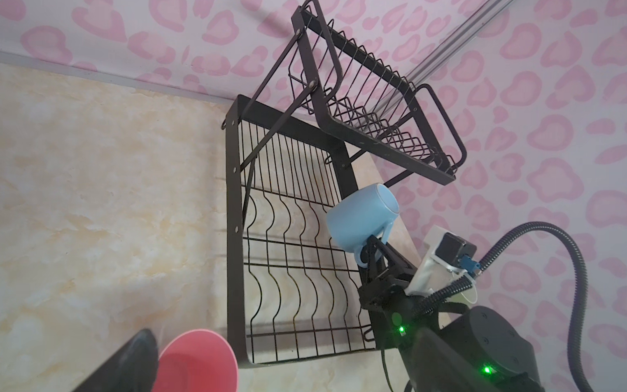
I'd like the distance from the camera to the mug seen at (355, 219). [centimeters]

45.5 centimeters

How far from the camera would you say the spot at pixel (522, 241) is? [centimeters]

68.6 centimeters

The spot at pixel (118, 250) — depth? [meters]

0.319 meters

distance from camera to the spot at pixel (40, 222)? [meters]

0.279 meters

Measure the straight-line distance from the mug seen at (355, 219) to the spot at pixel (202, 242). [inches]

9.4 inches

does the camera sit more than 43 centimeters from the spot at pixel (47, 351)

nope

